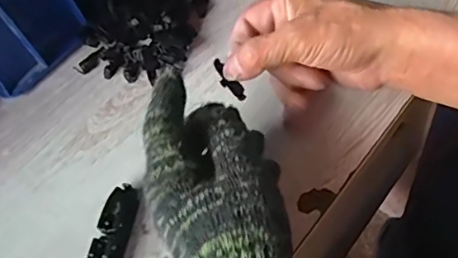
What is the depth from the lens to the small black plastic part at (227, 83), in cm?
37.7
